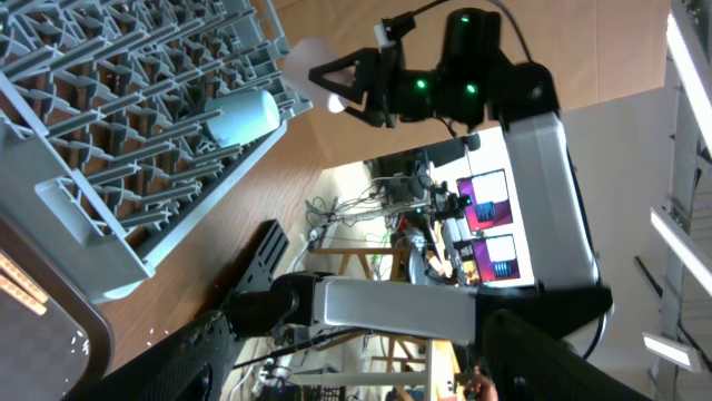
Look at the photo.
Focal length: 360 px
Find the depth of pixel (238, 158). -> 60.2 centimetres
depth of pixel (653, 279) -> 364.9 centimetres
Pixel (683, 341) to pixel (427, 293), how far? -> 426.0 centimetres
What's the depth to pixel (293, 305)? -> 46.6 centimetres
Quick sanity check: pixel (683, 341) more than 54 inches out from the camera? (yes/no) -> yes
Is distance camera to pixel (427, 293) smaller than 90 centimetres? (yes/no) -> yes
